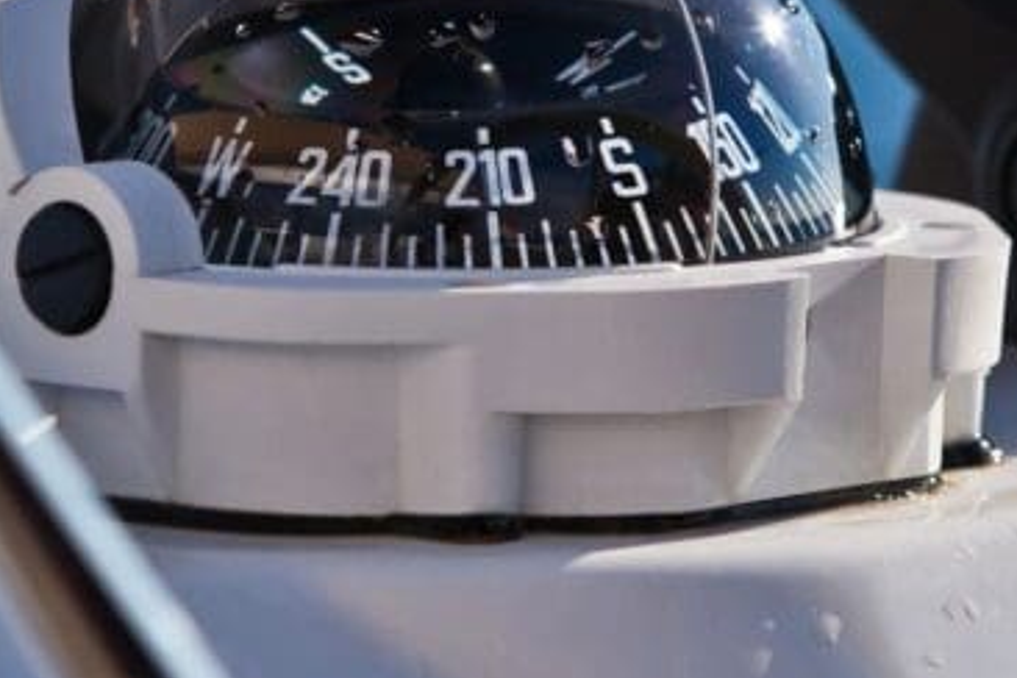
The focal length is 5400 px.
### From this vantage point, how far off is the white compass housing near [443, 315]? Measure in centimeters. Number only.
78.5

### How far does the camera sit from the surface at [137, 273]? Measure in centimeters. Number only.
79.5

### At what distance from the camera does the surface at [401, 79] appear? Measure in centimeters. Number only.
81.0

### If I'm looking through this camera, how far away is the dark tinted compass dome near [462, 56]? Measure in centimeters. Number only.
81.2

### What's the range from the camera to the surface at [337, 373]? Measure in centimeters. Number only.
79.2

